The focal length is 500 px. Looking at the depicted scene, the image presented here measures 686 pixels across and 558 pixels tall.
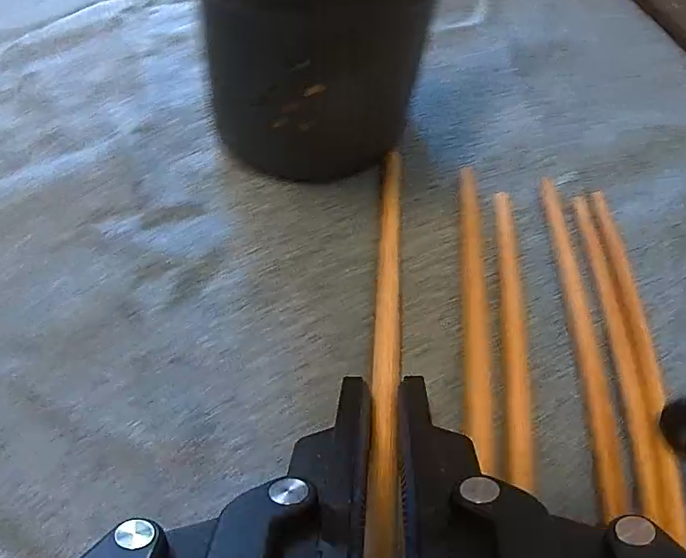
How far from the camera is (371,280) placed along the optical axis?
5.94 inches

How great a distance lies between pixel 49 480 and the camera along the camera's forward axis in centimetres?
11.4

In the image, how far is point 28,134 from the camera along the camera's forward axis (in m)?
0.18

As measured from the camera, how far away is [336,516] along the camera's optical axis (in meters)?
0.08

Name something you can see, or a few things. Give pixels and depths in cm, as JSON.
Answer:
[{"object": "dark holder", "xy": [323, 15], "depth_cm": 10.9}]

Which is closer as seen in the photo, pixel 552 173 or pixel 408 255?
pixel 408 255

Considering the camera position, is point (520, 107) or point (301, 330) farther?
point (520, 107)

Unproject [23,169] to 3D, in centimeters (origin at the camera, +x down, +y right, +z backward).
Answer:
(-4.2, -12.9, -16.7)

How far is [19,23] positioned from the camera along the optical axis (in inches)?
8.78

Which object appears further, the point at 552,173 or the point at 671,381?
the point at 552,173

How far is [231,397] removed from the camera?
5.14 inches

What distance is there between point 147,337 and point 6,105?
14.9 cm

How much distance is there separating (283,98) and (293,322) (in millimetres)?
64

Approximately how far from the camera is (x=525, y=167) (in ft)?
0.58

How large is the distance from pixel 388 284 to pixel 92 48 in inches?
7.47

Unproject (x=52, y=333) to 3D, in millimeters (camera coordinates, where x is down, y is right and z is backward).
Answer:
(17, -90, -136)

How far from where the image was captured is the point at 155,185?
0.541 ft

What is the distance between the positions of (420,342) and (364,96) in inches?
2.87
